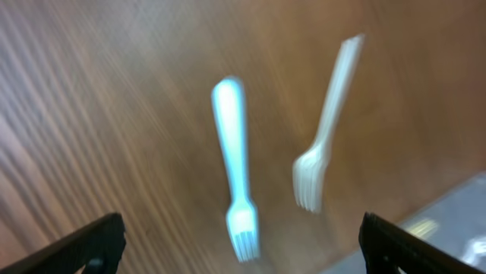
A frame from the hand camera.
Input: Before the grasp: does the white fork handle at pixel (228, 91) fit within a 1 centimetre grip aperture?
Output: No
